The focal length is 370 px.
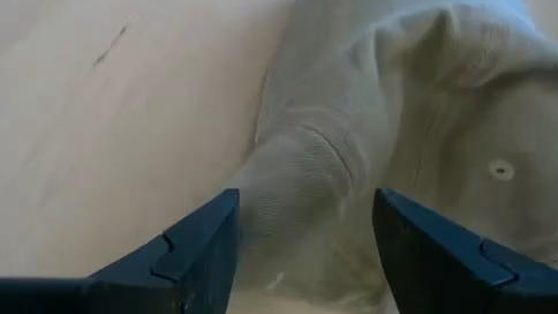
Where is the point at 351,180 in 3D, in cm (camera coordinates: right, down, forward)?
(2.2, 0.7, 11.9)

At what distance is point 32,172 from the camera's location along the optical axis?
13.0 cm

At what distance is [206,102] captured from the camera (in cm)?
16.8

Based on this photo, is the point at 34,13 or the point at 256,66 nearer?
the point at 34,13

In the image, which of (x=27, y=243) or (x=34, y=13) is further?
(x=34, y=13)

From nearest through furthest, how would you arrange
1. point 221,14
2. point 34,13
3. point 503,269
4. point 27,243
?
point 503,269 < point 27,243 < point 34,13 < point 221,14

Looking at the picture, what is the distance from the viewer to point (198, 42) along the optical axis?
175mm

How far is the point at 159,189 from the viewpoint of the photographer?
0.15 m

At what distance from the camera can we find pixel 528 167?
0.454ft

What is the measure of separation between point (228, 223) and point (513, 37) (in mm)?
124

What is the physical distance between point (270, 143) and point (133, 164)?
0.198ft

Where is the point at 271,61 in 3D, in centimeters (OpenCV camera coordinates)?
(-0.4, -4.9, 19.0)

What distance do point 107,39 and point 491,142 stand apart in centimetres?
16.2

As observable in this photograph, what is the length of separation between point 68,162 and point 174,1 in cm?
9.1

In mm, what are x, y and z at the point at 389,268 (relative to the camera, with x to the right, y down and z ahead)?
(26, 26, 91)

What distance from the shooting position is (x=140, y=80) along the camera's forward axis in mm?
157

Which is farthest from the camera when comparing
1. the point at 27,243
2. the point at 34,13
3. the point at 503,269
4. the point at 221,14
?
the point at 221,14

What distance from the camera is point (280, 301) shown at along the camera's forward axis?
15.7cm

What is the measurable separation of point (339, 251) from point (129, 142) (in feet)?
0.31

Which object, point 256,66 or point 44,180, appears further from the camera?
point 256,66

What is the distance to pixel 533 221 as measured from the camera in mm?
136

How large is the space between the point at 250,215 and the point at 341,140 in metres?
0.04

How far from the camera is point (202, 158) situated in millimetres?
160
